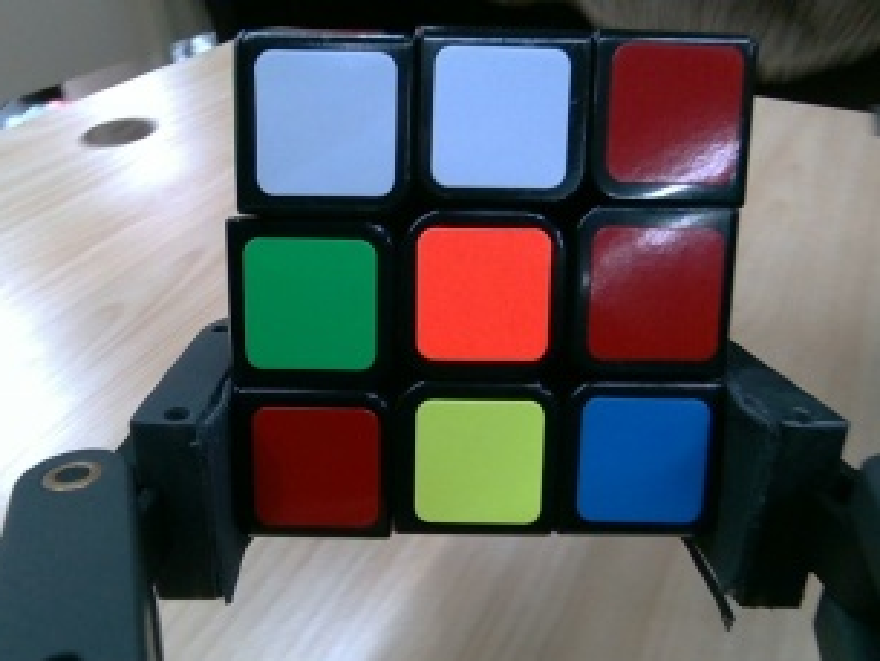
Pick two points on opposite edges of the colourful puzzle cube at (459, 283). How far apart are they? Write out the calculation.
Real size ≈ 6.2 cm
Edge pixels: (228, 279), (730, 288)
Size in pixels = √((730 − 228)² + (288 − 279)²) = 502 px
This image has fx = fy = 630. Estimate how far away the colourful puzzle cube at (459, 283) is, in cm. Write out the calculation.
Distance from the camera = focal length × real size / size in pixels = 630 × 6.2 / 502 = 7.8 cm
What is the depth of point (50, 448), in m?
0.211
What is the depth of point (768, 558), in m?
0.073
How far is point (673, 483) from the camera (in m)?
0.080
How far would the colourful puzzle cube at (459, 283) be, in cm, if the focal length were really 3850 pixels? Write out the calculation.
Distance from the camera = focal length × real size / size in pixels = 3850 × 6.2 / 502 = 47.5 cm
